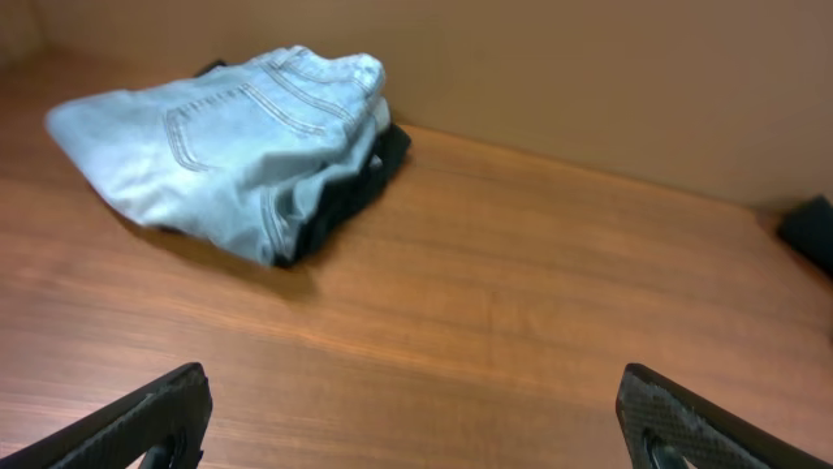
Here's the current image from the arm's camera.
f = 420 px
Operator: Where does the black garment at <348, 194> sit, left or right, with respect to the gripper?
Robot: Left.
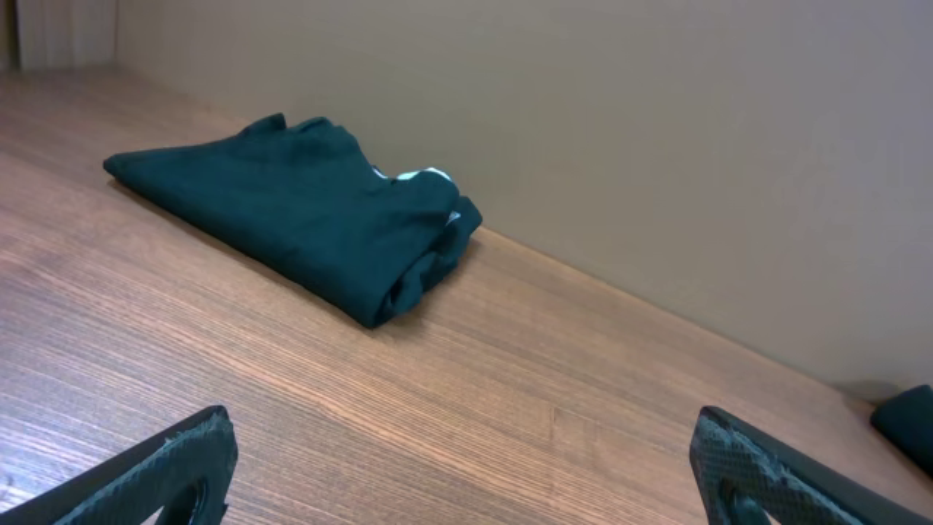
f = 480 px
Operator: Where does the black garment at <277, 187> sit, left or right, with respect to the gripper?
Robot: Left.
